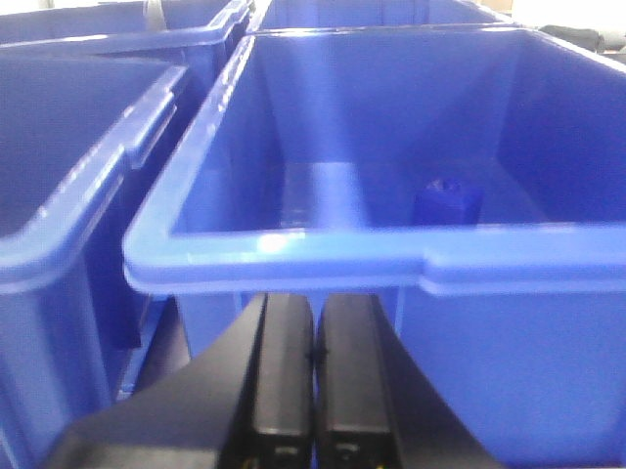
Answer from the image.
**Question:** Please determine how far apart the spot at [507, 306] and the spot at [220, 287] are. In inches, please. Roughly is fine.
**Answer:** 5 inches

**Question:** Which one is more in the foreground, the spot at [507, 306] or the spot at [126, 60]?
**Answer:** the spot at [507, 306]

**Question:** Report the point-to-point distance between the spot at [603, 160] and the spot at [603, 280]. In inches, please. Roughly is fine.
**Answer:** 11 inches

